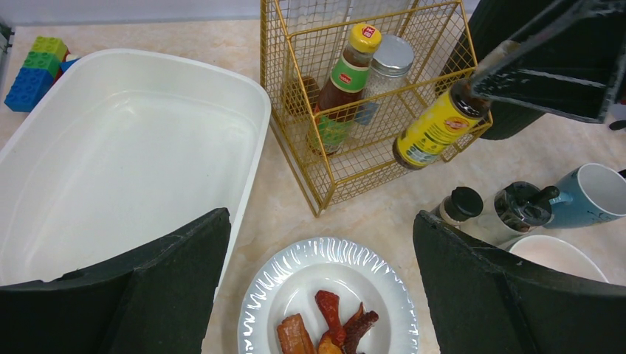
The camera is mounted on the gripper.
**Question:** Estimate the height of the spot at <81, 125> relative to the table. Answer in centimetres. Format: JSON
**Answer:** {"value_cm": 2.8}

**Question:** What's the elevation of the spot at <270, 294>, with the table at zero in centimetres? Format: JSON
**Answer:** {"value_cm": 3.4}

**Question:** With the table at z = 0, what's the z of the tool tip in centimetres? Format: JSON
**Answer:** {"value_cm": 29.1}

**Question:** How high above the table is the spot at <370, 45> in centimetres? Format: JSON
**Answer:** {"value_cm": 22.4}

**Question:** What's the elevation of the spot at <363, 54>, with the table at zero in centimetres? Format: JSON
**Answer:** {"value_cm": 21.2}

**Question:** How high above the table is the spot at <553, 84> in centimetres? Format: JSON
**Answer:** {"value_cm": 30.7}

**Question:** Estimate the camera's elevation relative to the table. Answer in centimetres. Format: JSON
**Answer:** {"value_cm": 43.1}

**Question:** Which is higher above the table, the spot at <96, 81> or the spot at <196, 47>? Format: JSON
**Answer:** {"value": "spot at <96, 81>"}

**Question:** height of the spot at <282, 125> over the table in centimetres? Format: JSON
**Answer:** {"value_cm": 2.8}

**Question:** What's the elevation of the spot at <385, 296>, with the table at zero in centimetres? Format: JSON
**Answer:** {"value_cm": 3.4}

